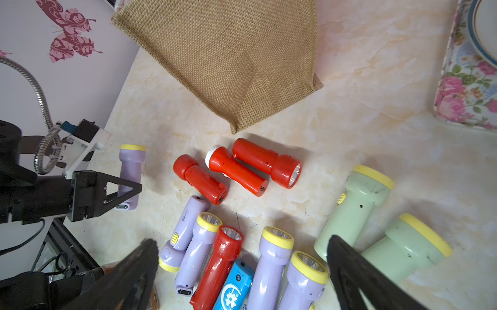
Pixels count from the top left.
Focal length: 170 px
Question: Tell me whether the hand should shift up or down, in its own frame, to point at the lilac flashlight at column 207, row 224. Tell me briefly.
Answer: It's down.

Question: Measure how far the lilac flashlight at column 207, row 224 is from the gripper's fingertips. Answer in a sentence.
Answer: The lilac flashlight at column 207, row 224 is located 215mm from the end effector's fingertips.

